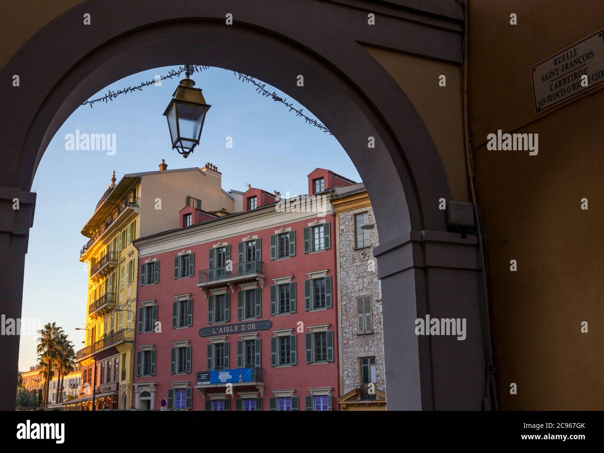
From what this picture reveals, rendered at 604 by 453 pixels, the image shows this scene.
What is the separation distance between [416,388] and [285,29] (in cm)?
235

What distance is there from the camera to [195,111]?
16.2 ft

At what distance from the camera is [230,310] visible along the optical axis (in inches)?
1231

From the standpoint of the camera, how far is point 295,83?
15.1 ft

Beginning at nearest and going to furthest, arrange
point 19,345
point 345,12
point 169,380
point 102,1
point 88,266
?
point 19,345, point 102,1, point 345,12, point 169,380, point 88,266

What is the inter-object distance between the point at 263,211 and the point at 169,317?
7765mm

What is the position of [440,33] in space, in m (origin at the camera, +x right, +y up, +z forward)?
(0.98, 1.37, 4.83)

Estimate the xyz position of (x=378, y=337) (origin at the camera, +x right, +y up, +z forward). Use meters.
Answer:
(2.88, -4.18, 25.61)

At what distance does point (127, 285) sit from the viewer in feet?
125

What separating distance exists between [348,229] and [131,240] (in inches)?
605

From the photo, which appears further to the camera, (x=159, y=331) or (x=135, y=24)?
(x=159, y=331)

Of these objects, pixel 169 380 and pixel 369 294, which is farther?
pixel 169 380

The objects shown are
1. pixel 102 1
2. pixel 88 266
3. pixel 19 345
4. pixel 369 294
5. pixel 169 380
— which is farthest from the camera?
pixel 88 266

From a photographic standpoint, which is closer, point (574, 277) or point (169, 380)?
point (574, 277)

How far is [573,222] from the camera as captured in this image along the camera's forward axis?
3.91 m

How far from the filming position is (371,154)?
15.0ft

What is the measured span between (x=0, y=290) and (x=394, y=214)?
2429 millimetres

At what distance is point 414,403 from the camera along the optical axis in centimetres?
409

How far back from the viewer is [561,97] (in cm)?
403

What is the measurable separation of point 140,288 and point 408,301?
33067mm

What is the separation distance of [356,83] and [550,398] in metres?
2.26

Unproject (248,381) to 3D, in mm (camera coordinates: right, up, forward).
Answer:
(-2281, -6610, 29027)

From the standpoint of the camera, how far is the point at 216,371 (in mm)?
30540
